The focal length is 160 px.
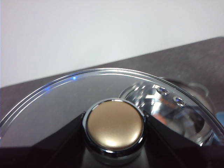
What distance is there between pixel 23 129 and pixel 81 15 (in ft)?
2.191

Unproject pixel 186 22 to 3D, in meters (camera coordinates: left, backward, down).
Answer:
(-0.399, -0.892, -0.343)

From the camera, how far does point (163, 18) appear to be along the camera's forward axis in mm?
835

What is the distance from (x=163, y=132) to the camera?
0.304 feet

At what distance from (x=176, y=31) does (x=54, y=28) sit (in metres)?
0.653

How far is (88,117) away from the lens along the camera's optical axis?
0.104m

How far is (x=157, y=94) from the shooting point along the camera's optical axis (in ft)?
0.598

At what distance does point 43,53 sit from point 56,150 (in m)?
0.794

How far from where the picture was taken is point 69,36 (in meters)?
0.764

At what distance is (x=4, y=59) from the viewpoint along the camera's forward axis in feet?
2.441

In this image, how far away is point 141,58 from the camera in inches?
35.14

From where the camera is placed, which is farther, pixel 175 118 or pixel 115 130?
pixel 175 118

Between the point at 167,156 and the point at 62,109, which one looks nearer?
the point at 167,156

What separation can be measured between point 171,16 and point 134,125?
2.902ft

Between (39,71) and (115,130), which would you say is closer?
(115,130)

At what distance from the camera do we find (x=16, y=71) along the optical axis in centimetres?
79.5

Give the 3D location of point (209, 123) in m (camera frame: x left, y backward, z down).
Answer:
(-0.093, -0.158, 0.039)
